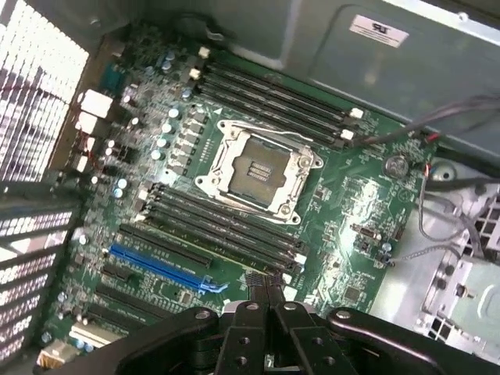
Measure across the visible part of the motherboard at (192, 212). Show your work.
Physical size ≈ 29.9 cm
Opposite edges: (80, 176), (383, 275)
Size in pixels = √((383 − 80)² + (275 − 176)²) = 319 px
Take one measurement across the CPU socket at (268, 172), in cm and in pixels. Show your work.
Physical size ≈ 8.5 cm
Opposite edges: (217, 152), (303, 187)
Size in pixels = √((303 − 217)² + (187 − 152)²) = 93 px
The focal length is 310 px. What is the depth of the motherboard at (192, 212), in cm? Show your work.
Distance from the camera = focal length × physical size ÷ size in pixels = 310 × 29.9 ÷ 319 = 29.1 cm
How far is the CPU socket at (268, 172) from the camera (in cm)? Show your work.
Distance from the camera = focal length × physical size ÷ size in pixels = 310 × 8.5 ÷ 93 = 28.3 cm
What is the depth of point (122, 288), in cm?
29.2
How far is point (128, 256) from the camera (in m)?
0.282
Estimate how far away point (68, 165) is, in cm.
27.5
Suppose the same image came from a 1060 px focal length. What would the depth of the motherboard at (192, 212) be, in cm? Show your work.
Distance from the camera = focal length × physical size ÷ size in pixels = 1060 × 29.9 ÷ 319 = 99.4 cm
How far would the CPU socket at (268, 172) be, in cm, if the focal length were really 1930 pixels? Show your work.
Distance from the camera = focal length × physical size ÷ size in pixels = 1930 × 8.5 ÷ 93 = 176.4 cm
